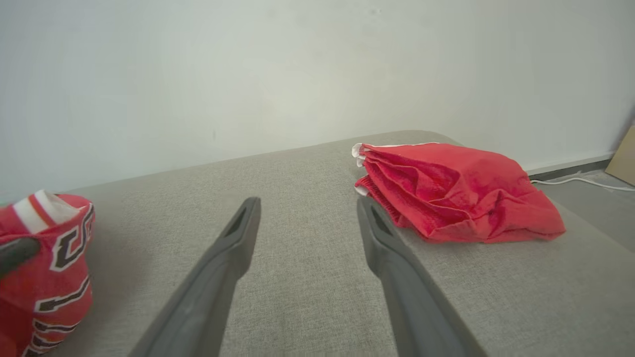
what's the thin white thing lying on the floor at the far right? a white cord
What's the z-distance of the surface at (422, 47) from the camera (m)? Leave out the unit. 0.504
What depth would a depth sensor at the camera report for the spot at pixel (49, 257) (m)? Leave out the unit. 0.129
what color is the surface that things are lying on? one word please gray
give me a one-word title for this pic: laundry
